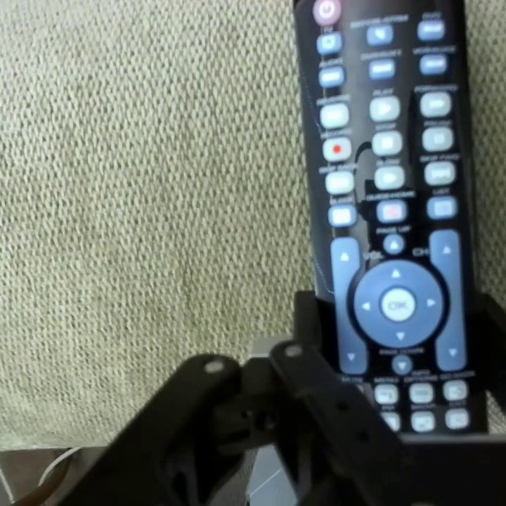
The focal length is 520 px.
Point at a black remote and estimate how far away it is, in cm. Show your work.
Pixel: (381, 46)
Endpoints: (311, 220), (472, 211)
Apparent span = √((472 - 311)² + (220 - 211)²) = 161 px
Actual span ≈ 4.8 cm
Depth = focal length · actual span / apparent span = 520 · 4.8 / 161 = 15.5 cm
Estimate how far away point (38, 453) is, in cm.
120.4
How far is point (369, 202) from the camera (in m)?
0.15
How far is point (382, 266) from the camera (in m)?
0.15
